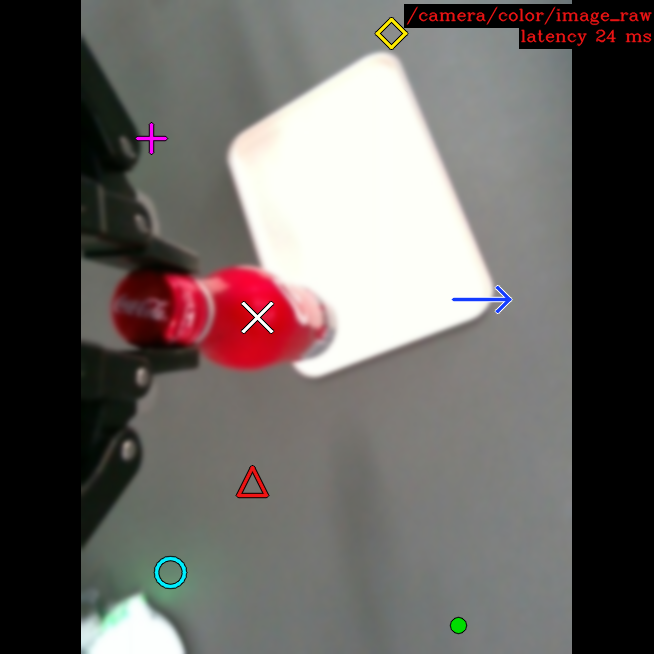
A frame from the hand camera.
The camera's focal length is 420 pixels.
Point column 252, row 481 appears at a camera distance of 58 cm.
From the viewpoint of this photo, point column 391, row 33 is 54 cm away.
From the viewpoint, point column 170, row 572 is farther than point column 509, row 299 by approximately 14 cm.
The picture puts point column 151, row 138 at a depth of 67 cm.
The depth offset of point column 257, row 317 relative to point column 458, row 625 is -29 cm.
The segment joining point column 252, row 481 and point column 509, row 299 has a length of 41 cm.
